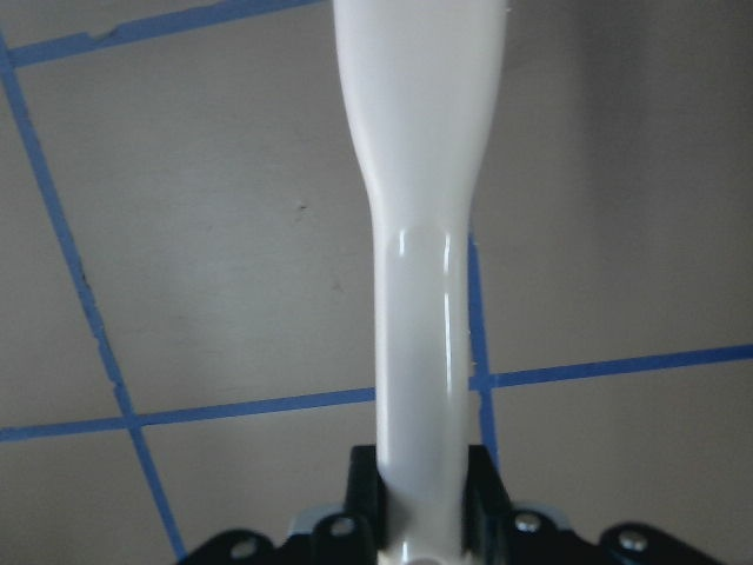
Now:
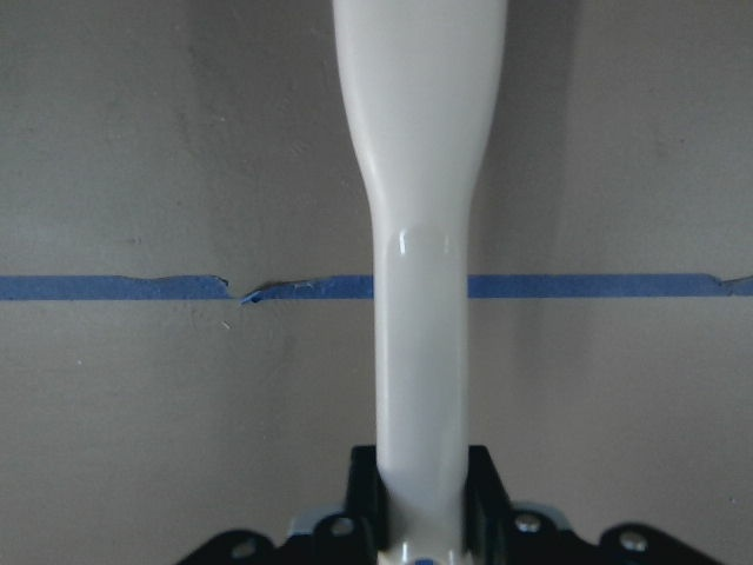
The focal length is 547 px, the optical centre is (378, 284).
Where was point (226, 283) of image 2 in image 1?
out of view
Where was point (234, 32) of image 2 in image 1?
out of view
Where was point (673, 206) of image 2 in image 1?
out of view
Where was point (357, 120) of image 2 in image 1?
moved
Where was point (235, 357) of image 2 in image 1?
out of view
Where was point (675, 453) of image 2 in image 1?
out of view
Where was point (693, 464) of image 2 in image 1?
out of view
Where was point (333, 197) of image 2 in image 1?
out of view
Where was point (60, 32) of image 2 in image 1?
out of view
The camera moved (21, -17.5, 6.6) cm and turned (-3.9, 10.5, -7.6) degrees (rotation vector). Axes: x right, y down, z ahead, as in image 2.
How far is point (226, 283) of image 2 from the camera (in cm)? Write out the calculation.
In image 1: out of view, so can't triangulate
Estimated depth ≈ 20.4 cm
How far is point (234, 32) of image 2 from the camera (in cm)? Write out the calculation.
In image 1: out of view, so can't triangulate
Estimated depth ≈ 16.9 cm
